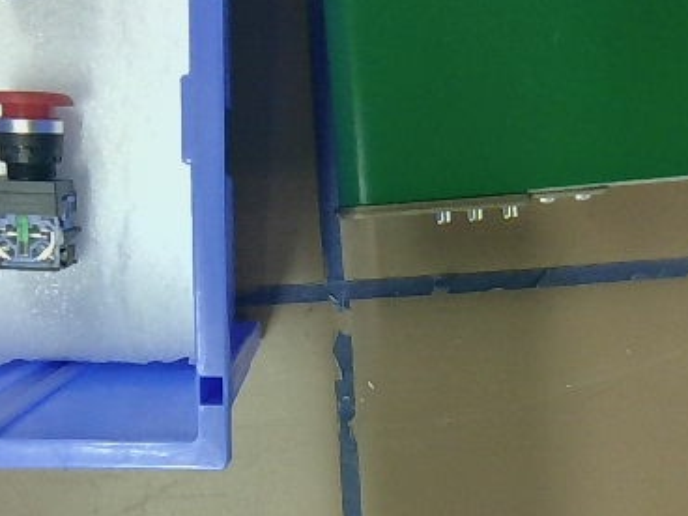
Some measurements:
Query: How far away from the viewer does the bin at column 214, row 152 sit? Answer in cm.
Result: I'd estimate 30.0 cm.
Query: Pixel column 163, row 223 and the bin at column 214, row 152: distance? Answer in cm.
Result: It's about 11.9 cm.
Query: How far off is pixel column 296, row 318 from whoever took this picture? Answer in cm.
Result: 44.6 cm or so.
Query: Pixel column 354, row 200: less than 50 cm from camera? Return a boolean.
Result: true
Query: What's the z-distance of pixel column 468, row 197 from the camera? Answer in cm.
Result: About 37.0 cm from the camera.
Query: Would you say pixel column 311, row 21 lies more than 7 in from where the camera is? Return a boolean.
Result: true
